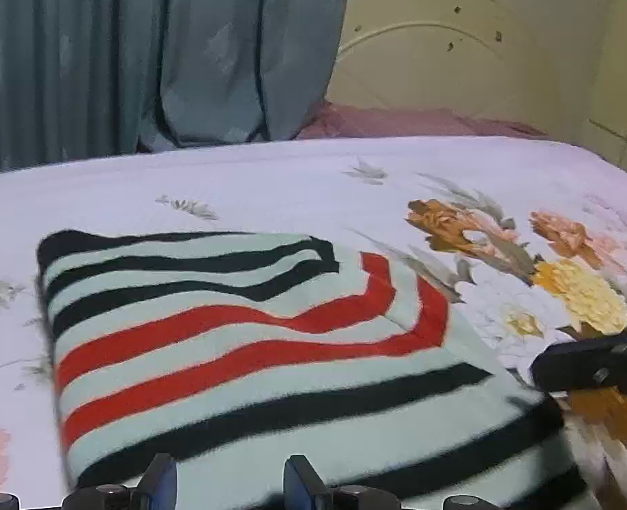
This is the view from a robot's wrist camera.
### Point 490,22 or point 256,82: which one is nearer the camera?
point 256,82

### For this image, determine the depth of point 101,96. In m, please. No need to be exact. Just the number.
1.4

### Estimate the real-world distance between point 234,343 and point 417,102. In m, please. No need to be exact. Just the number.
1.9

